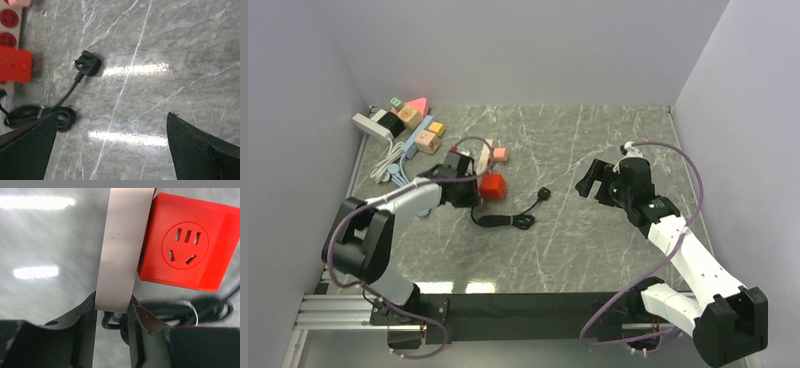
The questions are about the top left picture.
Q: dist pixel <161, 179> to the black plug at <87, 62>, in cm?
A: 21 cm.
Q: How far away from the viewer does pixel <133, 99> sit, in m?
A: 0.29 m.
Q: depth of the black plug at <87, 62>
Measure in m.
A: 0.30 m.
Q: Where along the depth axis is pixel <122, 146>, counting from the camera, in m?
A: 0.30 m.
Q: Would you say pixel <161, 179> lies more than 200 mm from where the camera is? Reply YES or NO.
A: YES.
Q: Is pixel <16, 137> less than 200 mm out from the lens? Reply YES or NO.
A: YES.
